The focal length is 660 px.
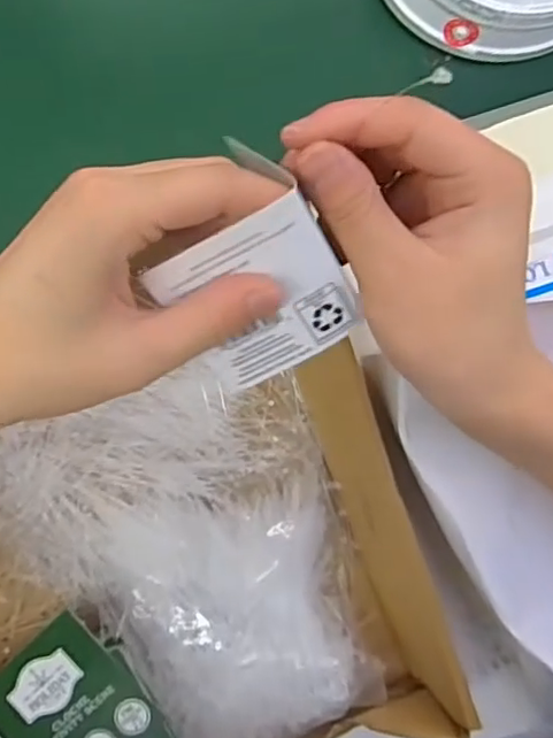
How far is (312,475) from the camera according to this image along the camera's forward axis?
1.231 feet

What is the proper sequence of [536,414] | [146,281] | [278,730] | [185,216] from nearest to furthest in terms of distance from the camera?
[185,216] → [146,281] → [536,414] → [278,730]

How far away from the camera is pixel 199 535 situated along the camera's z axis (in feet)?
1.165

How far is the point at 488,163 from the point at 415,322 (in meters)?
0.060

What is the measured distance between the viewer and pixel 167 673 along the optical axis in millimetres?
349

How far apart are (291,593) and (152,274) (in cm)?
20.3

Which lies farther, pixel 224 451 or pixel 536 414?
pixel 224 451

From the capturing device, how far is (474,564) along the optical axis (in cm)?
33.0

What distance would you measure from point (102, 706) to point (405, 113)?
0.969 feet

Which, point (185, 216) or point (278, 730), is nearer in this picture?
point (185, 216)

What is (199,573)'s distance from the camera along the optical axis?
13.93 inches

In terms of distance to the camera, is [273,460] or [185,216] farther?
[273,460]

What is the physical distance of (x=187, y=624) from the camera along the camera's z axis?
0.343 m

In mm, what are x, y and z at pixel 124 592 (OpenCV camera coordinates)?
(-80, 115, 349)

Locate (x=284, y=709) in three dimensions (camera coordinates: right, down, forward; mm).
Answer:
(2, 171, 354)

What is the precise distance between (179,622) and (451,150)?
0.846ft

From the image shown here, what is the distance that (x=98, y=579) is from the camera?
1.144ft

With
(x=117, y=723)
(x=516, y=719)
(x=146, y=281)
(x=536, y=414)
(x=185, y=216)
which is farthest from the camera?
(x=516, y=719)

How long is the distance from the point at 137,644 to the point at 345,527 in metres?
0.128

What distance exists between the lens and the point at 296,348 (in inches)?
10.30

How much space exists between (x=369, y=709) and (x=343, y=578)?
0.062m

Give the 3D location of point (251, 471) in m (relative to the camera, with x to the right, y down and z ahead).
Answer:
(-0.015, 0.055, 0.367)

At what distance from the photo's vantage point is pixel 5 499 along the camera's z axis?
345 mm
